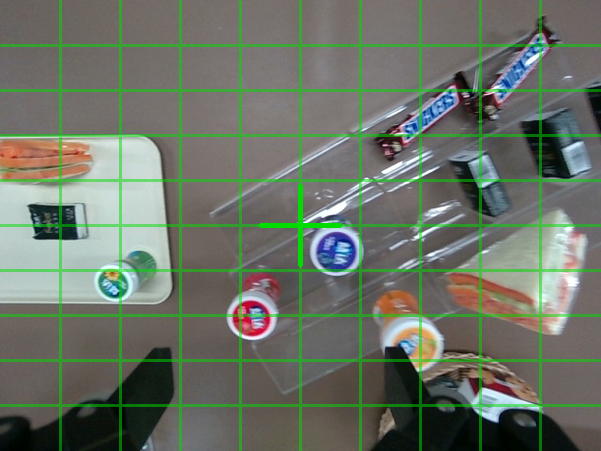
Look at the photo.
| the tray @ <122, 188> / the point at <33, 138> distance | 150 millimetres |
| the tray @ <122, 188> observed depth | 554 millimetres |
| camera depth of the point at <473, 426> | 92 millimetres |
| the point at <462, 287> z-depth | 390 millimetres |
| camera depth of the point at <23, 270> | 587 millimetres |
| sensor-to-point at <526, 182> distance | 525 millimetres |
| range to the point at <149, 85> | 522 millimetres |
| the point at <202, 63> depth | 513 millimetres |
